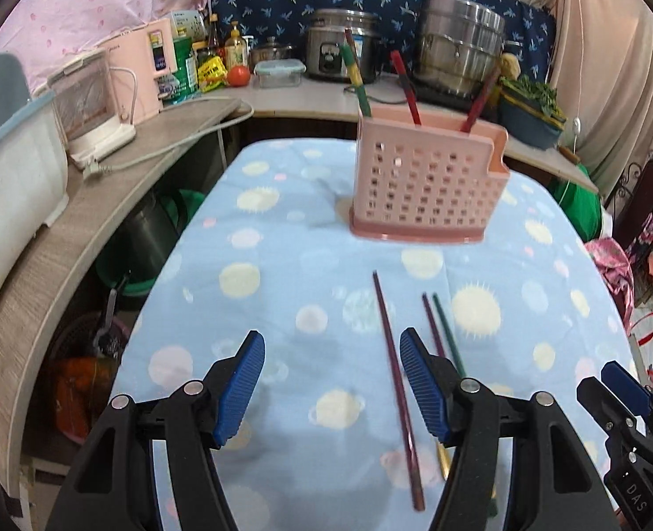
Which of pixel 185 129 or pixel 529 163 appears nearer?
pixel 185 129

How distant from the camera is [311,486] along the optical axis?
15.6 cm

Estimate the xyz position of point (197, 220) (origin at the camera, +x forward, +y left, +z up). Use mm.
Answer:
(344, 180, 61)

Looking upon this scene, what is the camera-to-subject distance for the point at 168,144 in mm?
363

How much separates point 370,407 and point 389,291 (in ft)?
0.399

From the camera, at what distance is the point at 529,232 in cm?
34.7

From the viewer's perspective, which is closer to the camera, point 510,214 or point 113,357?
point 510,214

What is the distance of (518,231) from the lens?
34.6 cm

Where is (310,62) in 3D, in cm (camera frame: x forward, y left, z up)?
(68.5, 5.4, 64.5)

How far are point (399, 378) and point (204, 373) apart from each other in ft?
0.567

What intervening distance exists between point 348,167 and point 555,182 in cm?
81.5

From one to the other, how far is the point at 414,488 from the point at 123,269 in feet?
2.000

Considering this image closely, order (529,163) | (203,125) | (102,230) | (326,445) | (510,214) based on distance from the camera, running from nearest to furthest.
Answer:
(326,445)
(102,230)
(510,214)
(203,125)
(529,163)

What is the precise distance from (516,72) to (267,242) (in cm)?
98.4

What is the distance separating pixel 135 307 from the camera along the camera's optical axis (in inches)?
19.28

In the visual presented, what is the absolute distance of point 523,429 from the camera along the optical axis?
0.055m

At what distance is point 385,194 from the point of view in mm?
281

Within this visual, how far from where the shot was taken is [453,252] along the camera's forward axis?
31.0 centimetres

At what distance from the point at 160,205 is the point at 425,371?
23.88 inches

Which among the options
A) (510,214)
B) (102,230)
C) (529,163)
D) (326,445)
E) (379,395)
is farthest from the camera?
(529,163)

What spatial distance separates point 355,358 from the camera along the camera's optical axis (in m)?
0.229

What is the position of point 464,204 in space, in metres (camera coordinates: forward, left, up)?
(0.282, -0.161, 0.071)

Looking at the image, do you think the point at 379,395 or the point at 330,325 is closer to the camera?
the point at 379,395
